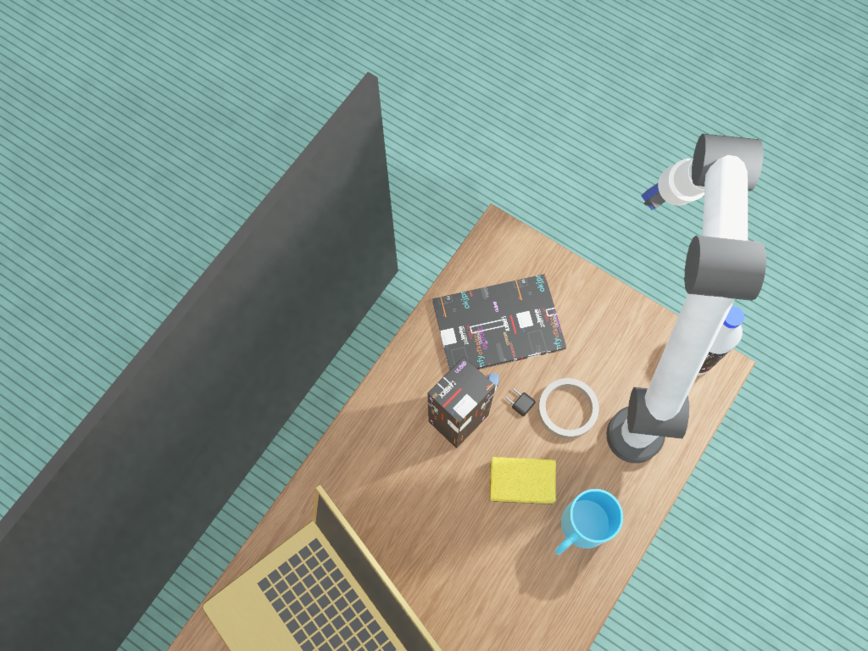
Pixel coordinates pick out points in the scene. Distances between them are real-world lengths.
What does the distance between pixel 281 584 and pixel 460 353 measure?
45.8 cm

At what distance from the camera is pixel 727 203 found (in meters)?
1.060

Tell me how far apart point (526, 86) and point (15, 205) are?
1.389m

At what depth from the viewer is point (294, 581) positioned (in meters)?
1.349

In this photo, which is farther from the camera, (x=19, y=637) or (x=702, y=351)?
(x=19, y=637)

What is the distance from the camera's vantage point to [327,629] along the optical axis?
4.353 ft

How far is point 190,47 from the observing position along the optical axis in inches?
96.93

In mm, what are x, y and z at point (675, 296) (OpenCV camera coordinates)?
(604, -73, 2219)

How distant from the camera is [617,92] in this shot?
2.411 metres

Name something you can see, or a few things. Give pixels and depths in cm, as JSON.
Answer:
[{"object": "mug", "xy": [591, 520], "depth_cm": 138.7}, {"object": "plug", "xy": [522, 403], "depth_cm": 143.5}]

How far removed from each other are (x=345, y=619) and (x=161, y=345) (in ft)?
1.617

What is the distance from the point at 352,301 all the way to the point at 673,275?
0.821m

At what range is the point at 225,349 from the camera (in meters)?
1.536

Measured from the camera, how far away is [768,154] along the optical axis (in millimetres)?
2348

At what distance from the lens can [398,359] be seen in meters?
1.476

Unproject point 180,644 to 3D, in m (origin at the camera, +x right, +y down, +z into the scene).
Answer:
(-0.381, 0.480, 1.332)

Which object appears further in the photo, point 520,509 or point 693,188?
point 520,509

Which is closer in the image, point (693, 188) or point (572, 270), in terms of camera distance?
point (693, 188)
